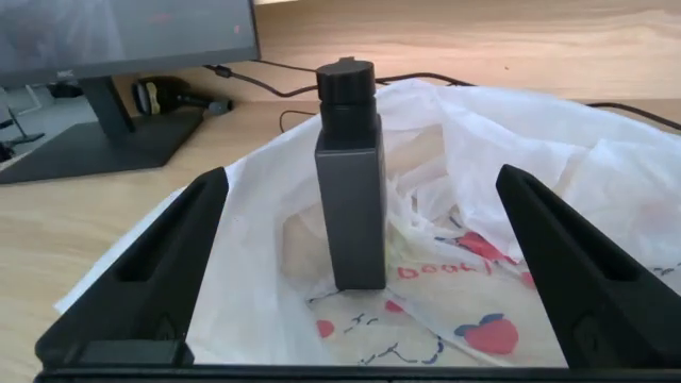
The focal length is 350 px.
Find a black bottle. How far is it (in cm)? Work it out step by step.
Pixel: (348, 152)
Endpoints: (318, 175), (383, 172)
Span in pixels = sqrt((383 - 318)**2 + (175 - 172)**2) = 65 px
Actual span ~ 3.4 cm
Depth = focal length * actual span / span in pixels = 350 * 3.4 / 65 = 18.3 cm
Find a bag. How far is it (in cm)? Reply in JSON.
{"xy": [454, 315], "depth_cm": 20.8}
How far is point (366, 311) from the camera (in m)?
0.220
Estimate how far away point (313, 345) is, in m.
0.201
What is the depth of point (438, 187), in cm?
28.2
